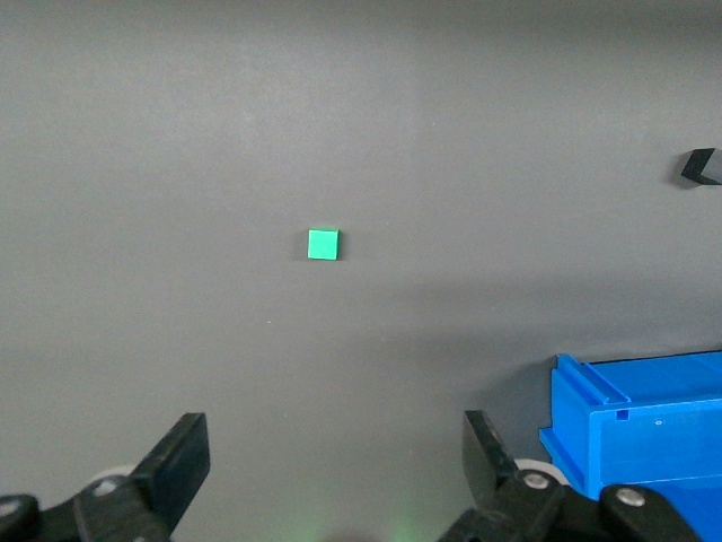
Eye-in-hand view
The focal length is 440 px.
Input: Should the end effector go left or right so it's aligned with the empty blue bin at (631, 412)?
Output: Right
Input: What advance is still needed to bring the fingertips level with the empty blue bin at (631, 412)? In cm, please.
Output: 29.8 cm
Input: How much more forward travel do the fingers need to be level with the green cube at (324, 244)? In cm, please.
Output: 39.1 cm
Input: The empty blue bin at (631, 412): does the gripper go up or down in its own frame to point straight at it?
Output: Down
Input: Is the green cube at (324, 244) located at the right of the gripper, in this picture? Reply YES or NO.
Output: NO
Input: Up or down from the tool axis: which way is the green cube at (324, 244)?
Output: Up
